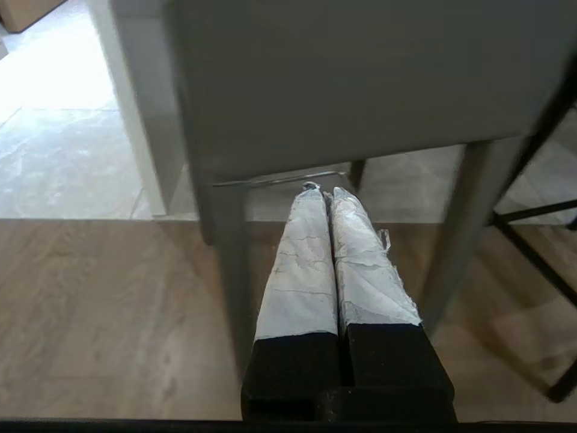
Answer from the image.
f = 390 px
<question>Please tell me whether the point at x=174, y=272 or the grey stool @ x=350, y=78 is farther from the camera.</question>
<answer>the point at x=174, y=272</answer>
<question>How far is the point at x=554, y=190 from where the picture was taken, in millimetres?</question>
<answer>1188mm</answer>
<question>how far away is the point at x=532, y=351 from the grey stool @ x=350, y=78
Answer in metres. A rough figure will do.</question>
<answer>0.78m</answer>
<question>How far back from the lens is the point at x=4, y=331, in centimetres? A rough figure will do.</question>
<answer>82cm</answer>
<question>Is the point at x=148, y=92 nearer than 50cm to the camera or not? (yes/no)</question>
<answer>no</answer>
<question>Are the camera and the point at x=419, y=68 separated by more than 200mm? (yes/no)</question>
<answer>yes</answer>
